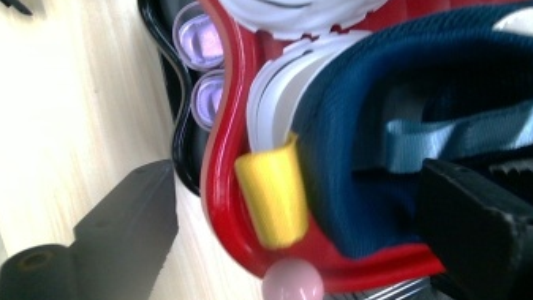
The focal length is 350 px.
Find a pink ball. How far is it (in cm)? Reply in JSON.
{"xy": [291, 286], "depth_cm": 16.5}
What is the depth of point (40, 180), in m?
0.429
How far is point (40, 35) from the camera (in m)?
0.410
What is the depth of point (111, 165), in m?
0.452
